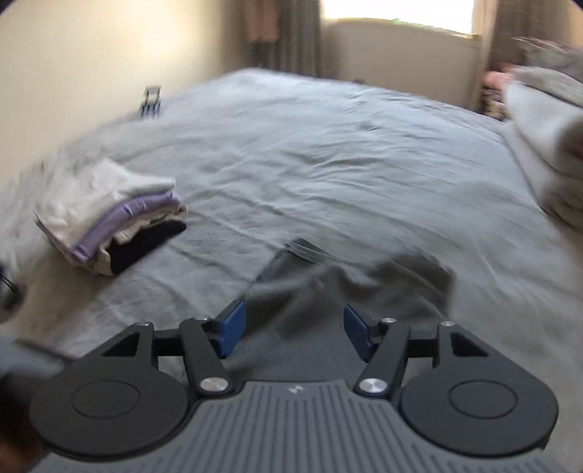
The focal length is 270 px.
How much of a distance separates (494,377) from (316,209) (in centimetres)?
33.9

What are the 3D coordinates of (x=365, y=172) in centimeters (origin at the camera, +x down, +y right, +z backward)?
(-12.5, 12.7, -46.3)

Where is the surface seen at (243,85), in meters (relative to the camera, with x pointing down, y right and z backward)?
(-0.787, -0.254, -1.182)

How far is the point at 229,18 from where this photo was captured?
1732 mm

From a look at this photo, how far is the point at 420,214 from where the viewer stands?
1.206ft

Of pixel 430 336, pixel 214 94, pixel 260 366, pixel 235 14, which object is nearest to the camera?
pixel 430 336

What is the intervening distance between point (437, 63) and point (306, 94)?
148.2 centimetres

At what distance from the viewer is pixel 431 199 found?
399mm

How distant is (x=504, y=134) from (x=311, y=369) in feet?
3.084

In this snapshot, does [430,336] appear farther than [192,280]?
No

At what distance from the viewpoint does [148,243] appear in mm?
315

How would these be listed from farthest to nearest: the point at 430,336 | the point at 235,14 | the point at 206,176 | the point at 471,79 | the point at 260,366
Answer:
the point at 235,14, the point at 471,79, the point at 206,176, the point at 260,366, the point at 430,336

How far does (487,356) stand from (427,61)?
2370mm

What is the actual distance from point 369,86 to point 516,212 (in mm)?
1134

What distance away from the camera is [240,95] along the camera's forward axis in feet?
3.285

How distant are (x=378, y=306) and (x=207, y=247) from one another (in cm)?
20.9

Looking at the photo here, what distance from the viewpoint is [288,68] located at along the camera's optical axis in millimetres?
2112

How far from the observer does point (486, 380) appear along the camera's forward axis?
4.9 centimetres

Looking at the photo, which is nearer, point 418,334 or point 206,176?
point 418,334

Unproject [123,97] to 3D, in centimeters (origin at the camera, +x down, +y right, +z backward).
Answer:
(-97.9, -115.6, -136.9)

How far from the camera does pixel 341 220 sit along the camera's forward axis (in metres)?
0.357

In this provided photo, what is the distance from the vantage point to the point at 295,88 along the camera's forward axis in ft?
3.571

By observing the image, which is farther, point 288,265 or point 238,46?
point 238,46
